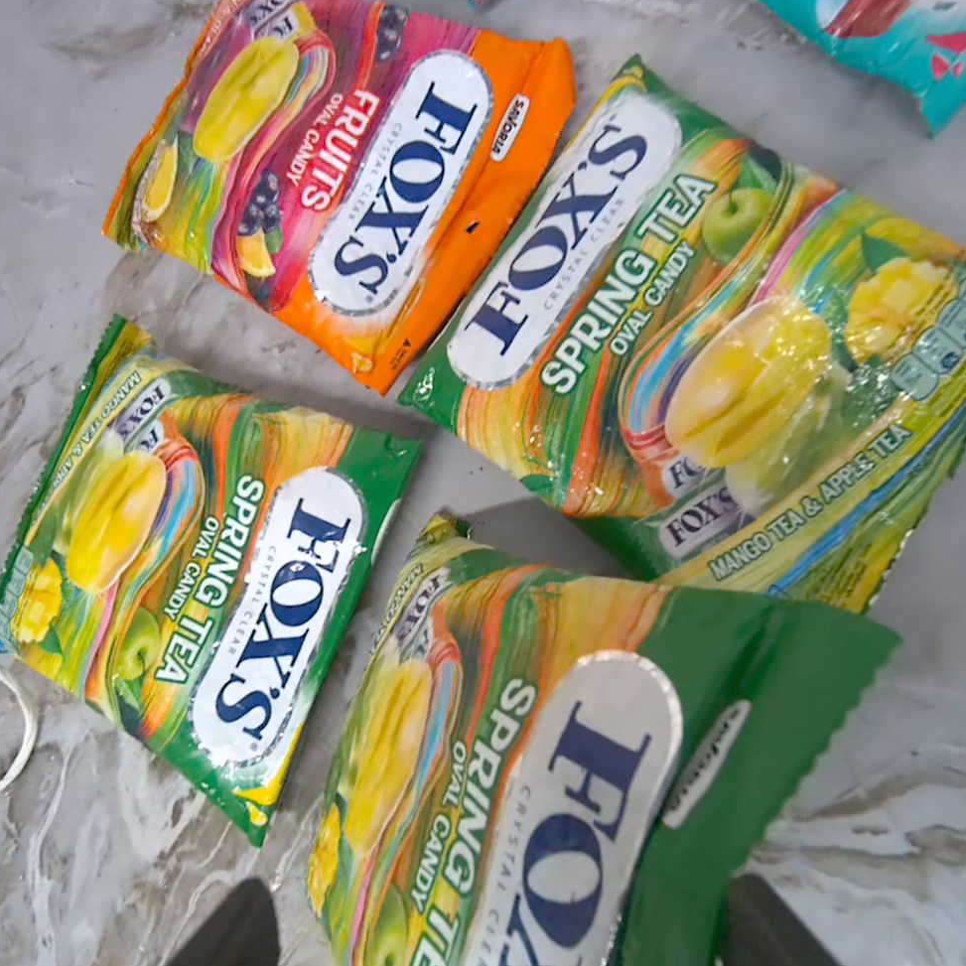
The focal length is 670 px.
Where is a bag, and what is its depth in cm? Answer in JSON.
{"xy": [339, 161], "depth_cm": 24.3}
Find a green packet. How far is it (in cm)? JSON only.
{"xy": [212, 504], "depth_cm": 23.6}
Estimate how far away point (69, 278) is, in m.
0.316
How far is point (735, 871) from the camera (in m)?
0.088
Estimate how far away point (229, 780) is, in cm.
21.9
